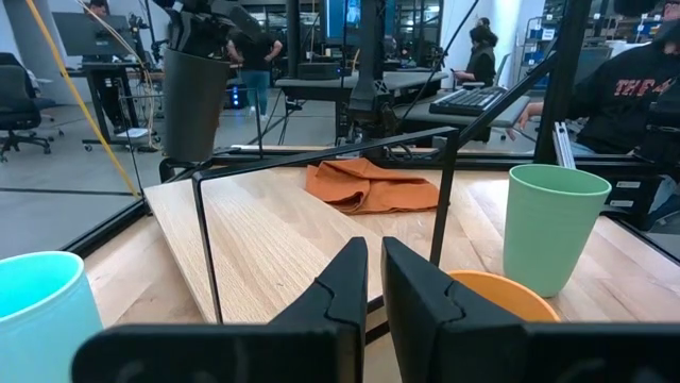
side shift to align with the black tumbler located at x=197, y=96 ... left: 8 inches
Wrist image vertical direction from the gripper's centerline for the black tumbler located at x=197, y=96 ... up
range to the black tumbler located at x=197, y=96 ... 17 inches
